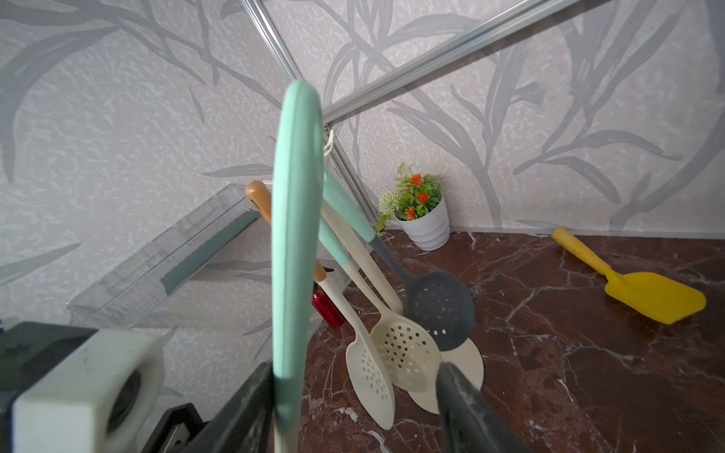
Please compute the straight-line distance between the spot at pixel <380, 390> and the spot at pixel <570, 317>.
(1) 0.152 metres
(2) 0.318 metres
(2) 0.318 metres
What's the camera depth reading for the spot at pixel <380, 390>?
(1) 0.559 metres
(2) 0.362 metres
(2) 0.362 metres
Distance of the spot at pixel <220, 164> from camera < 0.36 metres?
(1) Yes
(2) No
(2) No
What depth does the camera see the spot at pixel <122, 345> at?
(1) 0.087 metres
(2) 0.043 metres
(1) 0.087 metres
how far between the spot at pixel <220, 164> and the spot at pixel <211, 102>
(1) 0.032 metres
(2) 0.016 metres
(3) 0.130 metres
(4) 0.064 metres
(3) 0.130 metres
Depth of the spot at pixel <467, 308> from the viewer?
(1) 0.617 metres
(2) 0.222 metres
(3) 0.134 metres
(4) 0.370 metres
(4) 0.370 metres
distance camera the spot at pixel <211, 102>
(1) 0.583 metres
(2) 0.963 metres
(1) 0.583 metres
